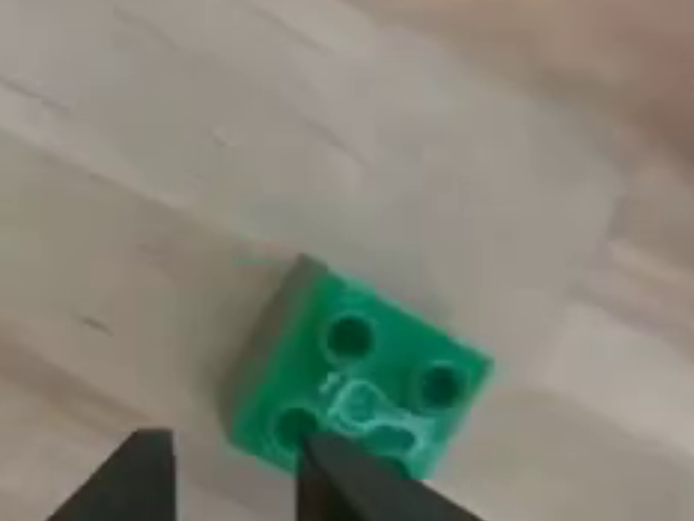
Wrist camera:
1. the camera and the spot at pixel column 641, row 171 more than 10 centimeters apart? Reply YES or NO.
YES
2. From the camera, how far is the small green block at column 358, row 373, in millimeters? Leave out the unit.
159
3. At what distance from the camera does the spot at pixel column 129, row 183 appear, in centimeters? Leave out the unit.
16
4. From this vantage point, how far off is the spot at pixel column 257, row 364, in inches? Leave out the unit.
7
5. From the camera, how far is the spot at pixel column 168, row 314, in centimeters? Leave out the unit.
17
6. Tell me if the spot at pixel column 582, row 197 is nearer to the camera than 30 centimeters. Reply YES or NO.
YES
